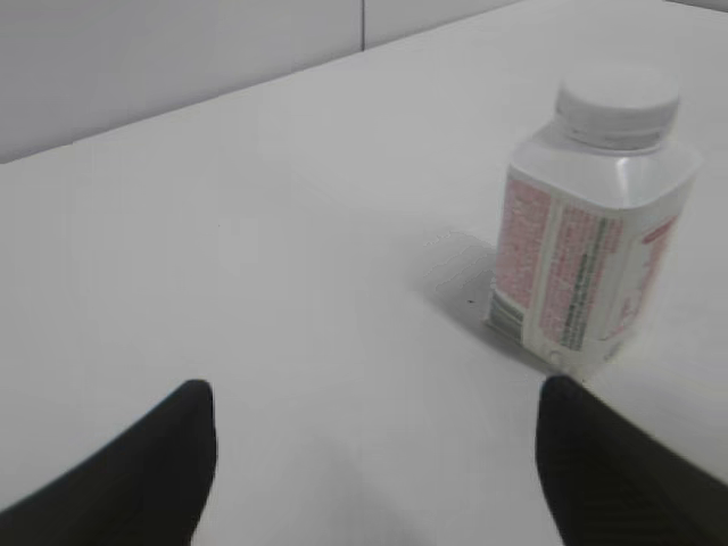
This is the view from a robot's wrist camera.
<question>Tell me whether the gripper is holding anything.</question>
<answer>No, it's empty.</answer>
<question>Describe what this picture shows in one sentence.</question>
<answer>A white bottle with a red and white label stands on a plain white surface, with two dark gripper fingers reaching in from the bottom of the view.</answer>
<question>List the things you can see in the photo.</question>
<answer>A white capped bottle, a white surface and two dark gripper fingers.</answer>
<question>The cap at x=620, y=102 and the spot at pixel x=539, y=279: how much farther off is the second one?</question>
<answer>The depth gap between the cap at x=620, y=102 and the farther spot at pixel x=539, y=279 is 0.04 m.</answer>
